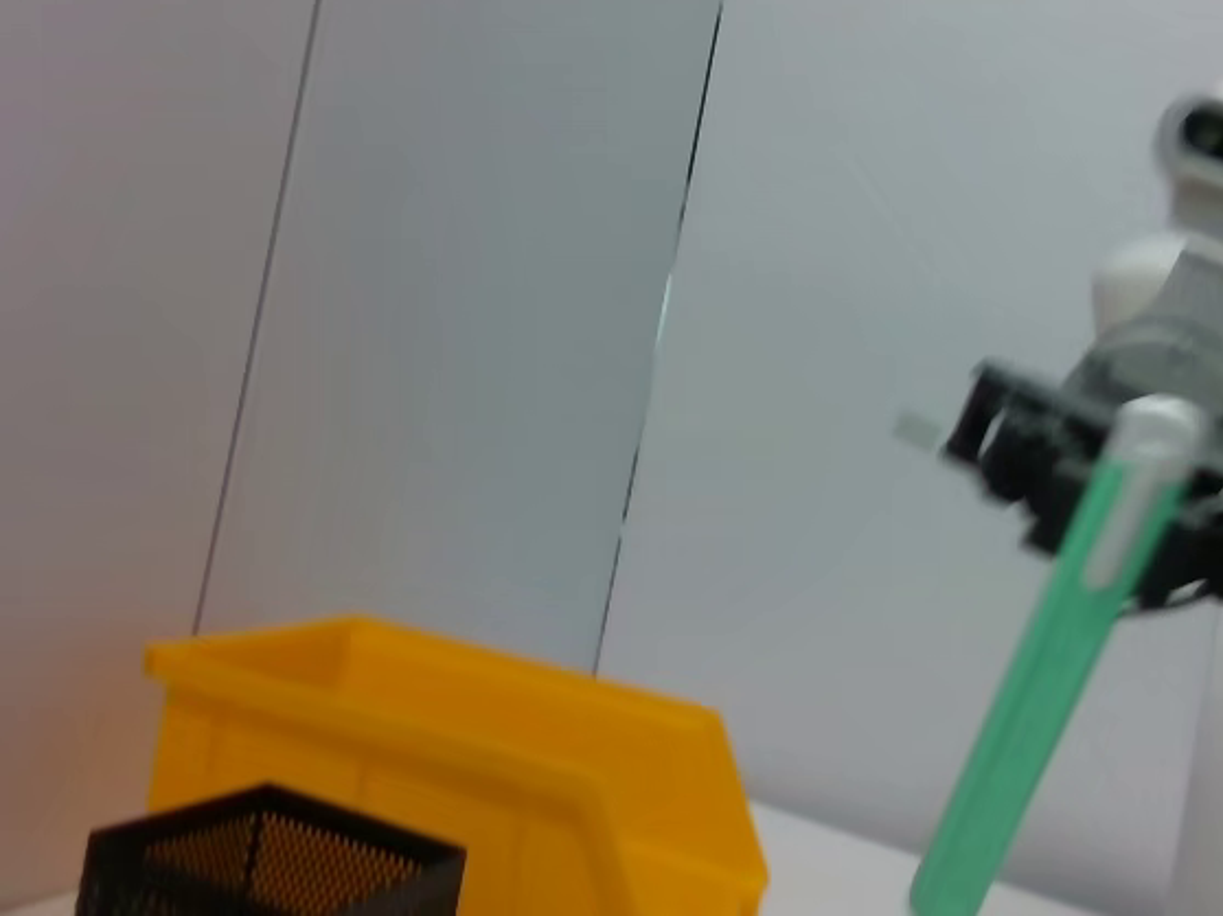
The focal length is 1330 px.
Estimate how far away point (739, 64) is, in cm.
96.7
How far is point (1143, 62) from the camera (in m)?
0.87
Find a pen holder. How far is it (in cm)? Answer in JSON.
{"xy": [266, 862], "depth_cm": 39.9}
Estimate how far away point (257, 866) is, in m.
0.40
